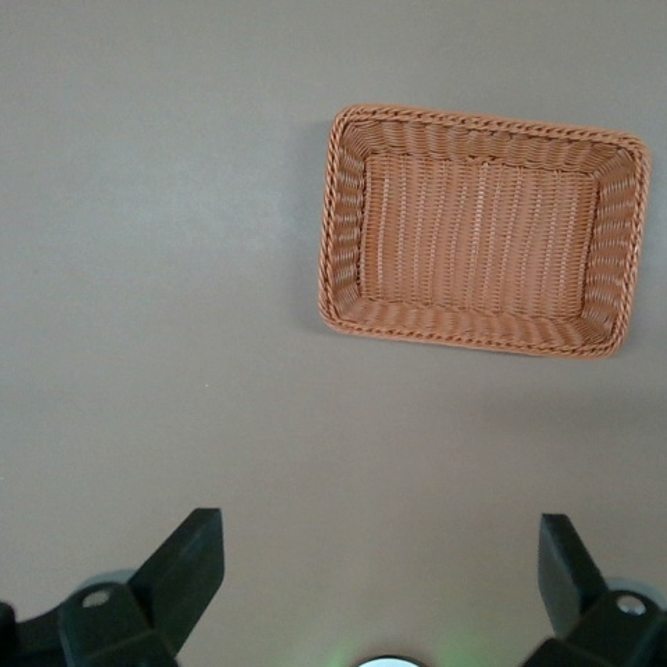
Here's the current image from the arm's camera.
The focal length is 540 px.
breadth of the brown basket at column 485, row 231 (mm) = 345
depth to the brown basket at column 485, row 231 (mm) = 640
